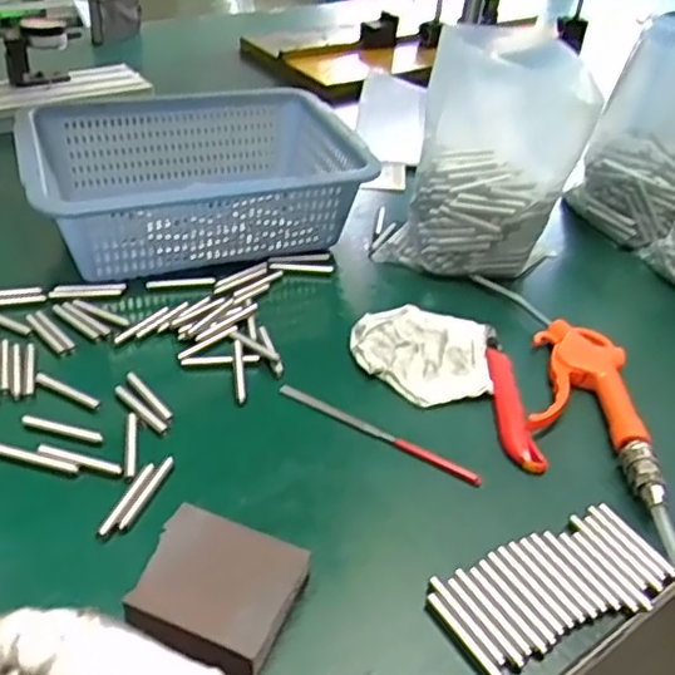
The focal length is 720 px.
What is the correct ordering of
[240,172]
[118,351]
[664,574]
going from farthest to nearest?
1. [240,172]
2. [118,351]
3. [664,574]

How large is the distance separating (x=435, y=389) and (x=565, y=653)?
0.21 m

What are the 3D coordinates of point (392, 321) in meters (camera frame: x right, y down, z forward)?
(0.044, -0.013, 0.587)

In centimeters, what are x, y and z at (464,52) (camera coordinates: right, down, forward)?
(10.5, -23.5, 59.3)

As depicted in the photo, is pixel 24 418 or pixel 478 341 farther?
pixel 478 341

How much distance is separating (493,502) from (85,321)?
1.150 ft

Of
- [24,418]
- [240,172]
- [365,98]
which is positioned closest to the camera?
[24,418]

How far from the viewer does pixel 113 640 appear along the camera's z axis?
28.4 centimetres

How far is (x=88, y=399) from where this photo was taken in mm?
515

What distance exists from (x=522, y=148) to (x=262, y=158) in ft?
0.99

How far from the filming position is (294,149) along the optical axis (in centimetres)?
80.3

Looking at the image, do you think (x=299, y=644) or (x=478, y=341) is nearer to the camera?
(x=299, y=644)

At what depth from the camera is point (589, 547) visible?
442 mm

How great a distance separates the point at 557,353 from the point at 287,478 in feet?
0.81

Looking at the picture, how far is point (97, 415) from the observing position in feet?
1.66

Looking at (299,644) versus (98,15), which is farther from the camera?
(98,15)

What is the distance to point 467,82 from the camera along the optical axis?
0.60 m

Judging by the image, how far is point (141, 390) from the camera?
1.716 feet

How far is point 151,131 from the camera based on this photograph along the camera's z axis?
77.7 centimetres

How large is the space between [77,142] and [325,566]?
534 mm

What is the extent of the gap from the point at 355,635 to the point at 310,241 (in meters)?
0.39

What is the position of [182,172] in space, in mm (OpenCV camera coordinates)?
(-172, -184, 803)

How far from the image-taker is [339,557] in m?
0.43
